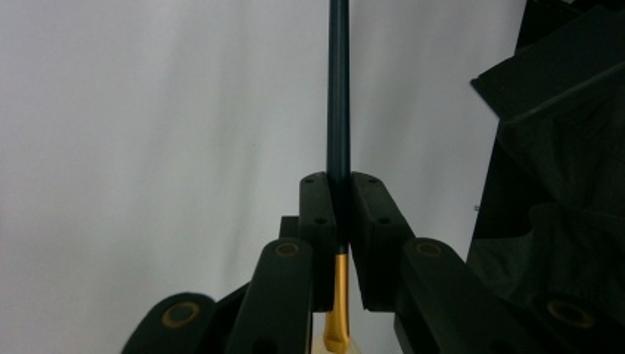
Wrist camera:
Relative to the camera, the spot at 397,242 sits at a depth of 0.06 m.
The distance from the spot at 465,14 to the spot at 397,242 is 0.17 m.
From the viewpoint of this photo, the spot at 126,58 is 0.16 m away.
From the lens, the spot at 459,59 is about 0.18 m away.
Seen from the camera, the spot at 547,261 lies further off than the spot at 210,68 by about 0.11 m.
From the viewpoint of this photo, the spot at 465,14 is 0.18 m away.
